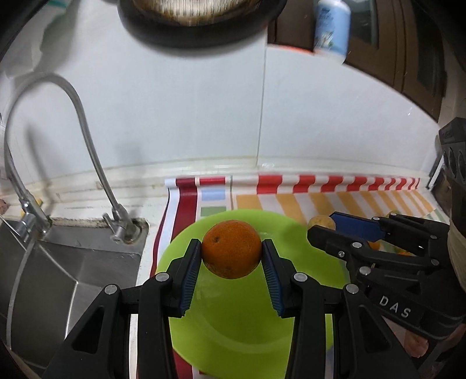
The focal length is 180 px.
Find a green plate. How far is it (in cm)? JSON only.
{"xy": [232, 334], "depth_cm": 14.1}
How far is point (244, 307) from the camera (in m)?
0.167
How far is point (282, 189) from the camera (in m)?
0.321
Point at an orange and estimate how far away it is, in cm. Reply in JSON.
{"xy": [232, 245], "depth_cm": 10.5}
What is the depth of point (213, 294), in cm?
17.6
